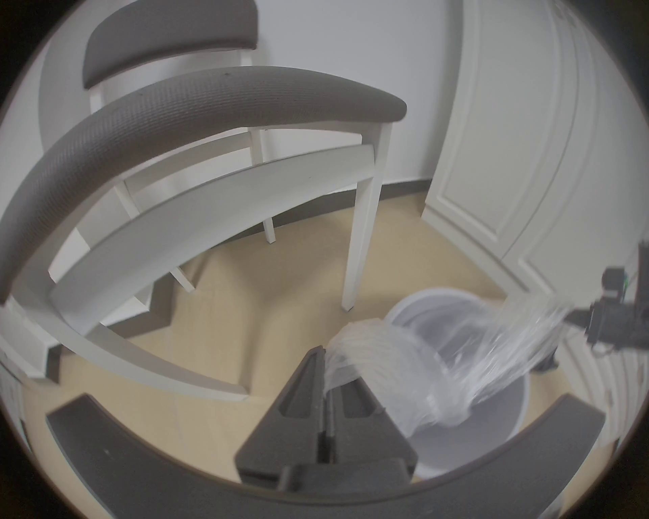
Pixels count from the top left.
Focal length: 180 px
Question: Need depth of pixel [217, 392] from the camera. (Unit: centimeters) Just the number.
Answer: 21

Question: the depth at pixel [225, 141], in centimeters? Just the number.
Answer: 33

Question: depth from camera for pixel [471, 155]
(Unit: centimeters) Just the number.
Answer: 43

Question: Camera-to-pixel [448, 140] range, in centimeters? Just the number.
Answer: 48

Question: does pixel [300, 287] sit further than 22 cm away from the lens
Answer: yep

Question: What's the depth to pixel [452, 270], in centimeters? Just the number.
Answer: 55

